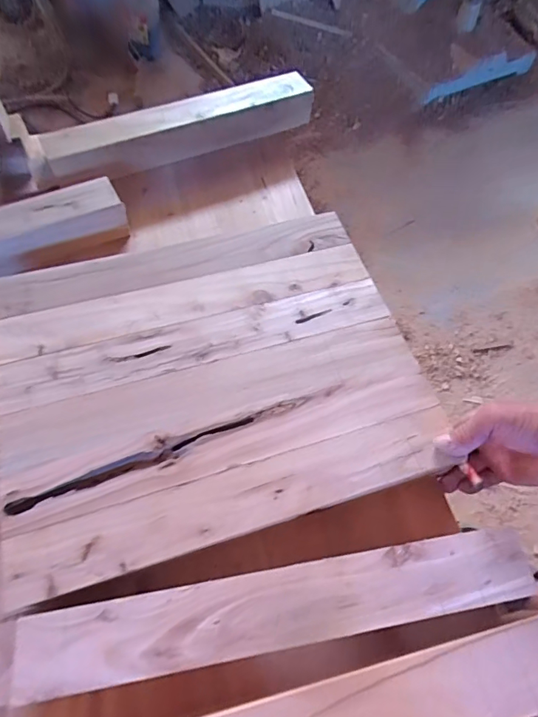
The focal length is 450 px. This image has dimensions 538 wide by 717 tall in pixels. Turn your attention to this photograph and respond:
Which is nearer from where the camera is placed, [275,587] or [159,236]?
[275,587]

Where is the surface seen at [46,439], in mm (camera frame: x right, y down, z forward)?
(-214, 78, 430)

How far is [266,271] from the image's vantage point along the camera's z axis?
543 millimetres

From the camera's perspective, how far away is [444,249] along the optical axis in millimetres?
1444

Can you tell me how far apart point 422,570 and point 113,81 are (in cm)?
180.5

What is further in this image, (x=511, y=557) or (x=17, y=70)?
(x=17, y=70)

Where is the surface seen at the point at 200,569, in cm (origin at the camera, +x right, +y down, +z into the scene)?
(-6.5, 19.9, 42.3)

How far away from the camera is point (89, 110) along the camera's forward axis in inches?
57.79

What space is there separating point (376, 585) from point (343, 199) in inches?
51.82

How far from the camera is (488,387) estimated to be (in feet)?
4.024

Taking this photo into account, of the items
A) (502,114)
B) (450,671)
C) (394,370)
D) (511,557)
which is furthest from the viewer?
(502,114)

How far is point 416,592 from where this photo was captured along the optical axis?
0.383 m

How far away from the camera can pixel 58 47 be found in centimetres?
149.4

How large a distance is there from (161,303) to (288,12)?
160.5cm

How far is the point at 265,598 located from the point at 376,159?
152.9 centimetres

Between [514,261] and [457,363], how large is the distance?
458mm

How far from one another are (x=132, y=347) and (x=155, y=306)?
0.185 feet

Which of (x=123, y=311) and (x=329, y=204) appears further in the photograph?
(x=329, y=204)

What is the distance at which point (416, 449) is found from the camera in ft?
1.454

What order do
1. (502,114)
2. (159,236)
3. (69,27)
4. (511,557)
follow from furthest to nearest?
(502,114), (69,27), (159,236), (511,557)

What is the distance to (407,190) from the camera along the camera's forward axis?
1514mm

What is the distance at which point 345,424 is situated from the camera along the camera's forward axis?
45.6 centimetres

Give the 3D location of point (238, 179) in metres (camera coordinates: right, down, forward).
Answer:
(-0.050, -0.292, 0.729)
